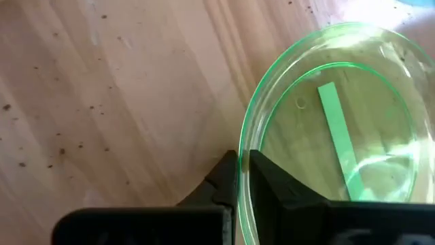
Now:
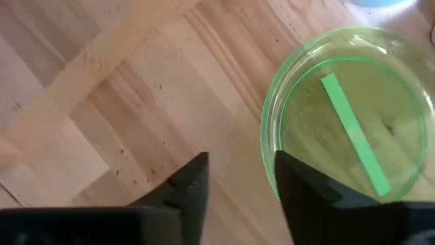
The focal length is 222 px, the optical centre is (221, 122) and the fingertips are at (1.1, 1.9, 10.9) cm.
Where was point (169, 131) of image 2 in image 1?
[106, 92]
